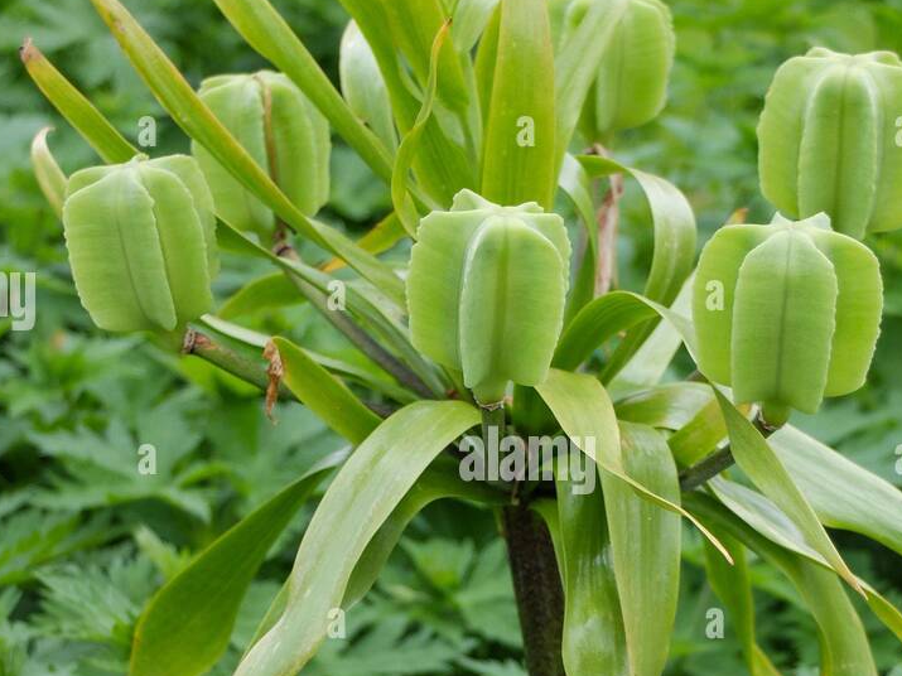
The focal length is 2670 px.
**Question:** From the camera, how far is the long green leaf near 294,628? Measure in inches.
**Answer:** roughly 20.1 in

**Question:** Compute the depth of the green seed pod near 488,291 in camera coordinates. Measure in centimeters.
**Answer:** roughly 50.0 cm

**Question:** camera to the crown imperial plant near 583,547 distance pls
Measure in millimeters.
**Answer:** roughly 542 mm

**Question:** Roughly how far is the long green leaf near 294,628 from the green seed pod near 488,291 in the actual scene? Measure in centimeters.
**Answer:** roughly 7.5 cm

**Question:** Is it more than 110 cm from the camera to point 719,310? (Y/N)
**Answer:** N

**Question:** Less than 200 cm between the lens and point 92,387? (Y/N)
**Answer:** Y

